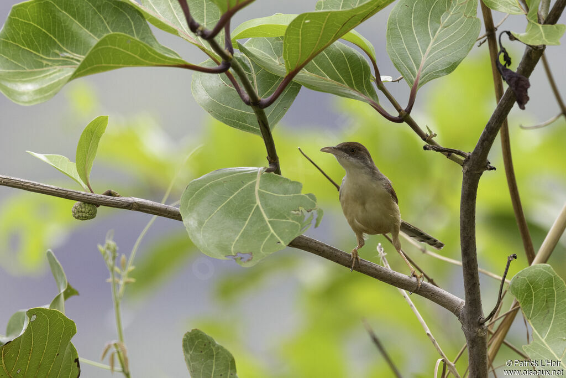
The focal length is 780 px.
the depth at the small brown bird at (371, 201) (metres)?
The camera is 0.446 m from the small brown bird at (371, 201).
